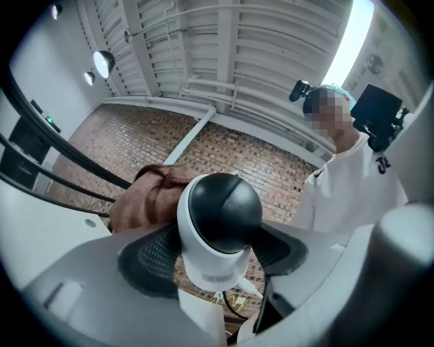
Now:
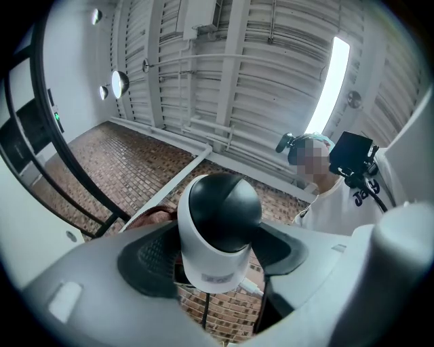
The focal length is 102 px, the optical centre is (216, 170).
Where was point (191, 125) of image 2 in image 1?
[190, 86]
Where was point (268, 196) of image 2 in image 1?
[276, 157]
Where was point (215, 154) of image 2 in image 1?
[219, 116]
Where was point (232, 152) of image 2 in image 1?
[238, 111]
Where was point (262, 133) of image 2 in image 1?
[270, 89]
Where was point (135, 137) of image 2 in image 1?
[133, 111]
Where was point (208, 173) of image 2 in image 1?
[213, 135]
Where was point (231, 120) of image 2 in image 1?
[234, 76]
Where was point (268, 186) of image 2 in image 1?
[276, 147]
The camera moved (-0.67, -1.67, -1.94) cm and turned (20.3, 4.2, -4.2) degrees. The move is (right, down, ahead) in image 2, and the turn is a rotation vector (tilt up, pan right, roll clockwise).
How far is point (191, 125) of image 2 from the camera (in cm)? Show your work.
Same point in image 1: (190, 86)
Lens distortion: too large to triangulate
Depth by eye ≈ 202.1 cm
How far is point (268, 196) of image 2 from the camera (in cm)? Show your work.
Same point in image 1: (276, 157)
Lens distortion: too large to triangulate
Depth by eye ≈ 138.3 cm
